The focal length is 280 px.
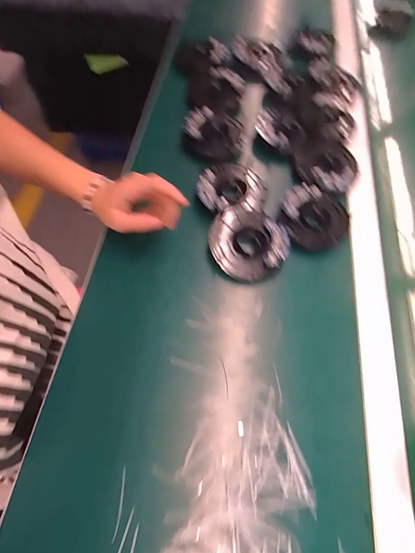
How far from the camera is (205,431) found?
0.29 metres

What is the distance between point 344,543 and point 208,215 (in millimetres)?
380

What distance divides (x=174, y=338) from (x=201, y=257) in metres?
0.11

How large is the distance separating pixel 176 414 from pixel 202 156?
0.36 m

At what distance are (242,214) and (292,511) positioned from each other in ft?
1.11

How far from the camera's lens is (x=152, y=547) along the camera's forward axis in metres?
0.25

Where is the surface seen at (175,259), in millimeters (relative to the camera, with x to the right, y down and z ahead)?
(-43, -22, 372)

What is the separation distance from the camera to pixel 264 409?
0.30 metres

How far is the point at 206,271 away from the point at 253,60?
439 millimetres

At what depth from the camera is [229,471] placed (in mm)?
277

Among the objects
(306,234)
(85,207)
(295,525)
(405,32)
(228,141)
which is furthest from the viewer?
(405,32)

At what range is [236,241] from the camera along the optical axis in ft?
1.22

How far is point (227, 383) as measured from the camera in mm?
310

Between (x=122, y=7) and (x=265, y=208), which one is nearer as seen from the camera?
(x=265, y=208)

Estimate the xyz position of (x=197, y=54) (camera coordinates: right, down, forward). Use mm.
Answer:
(-19, -421, 530)

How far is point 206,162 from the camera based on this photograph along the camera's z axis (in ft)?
1.42

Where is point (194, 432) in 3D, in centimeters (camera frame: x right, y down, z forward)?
(-1.3, 16.1, 28.7)

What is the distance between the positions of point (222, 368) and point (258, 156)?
1.160 ft

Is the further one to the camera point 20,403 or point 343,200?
point 343,200

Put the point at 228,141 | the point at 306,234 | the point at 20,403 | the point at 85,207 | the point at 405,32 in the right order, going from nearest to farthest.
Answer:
the point at 20,403
the point at 85,207
the point at 306,234
the point at 228,141
the point at 405,32

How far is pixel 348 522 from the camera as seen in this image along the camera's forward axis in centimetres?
27.7

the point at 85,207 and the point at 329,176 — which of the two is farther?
the point at 329,176

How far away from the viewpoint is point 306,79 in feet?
1.69
